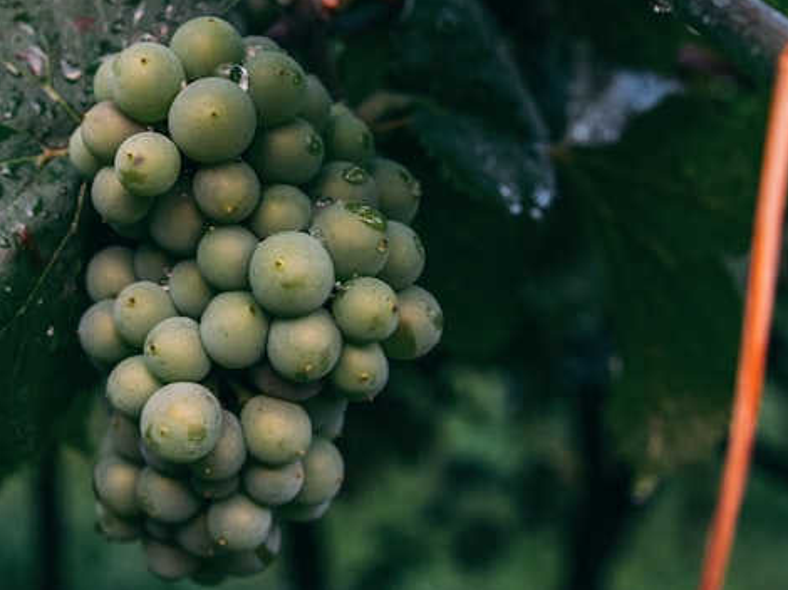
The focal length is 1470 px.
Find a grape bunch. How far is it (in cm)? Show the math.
Pixel: (238, 294)
Endpoints: (228, 575), (238, 32)
Size in pixels = sqrt((238 - 228)**2 + (575 - 32)**2) = 543 px
True size ~ 9.9 cm
Depth = focal length * true size / size in pixels = 1470 * 9.9 / 543 = 26.8 cm
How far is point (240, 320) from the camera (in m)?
0.262
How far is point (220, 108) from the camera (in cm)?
25.4
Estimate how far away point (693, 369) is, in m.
0.383
